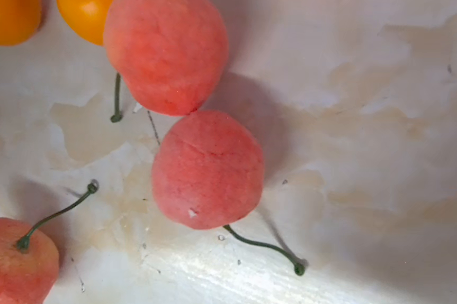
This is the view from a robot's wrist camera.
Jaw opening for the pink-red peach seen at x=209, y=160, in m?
0.038
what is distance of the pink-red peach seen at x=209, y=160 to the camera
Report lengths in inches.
4.5
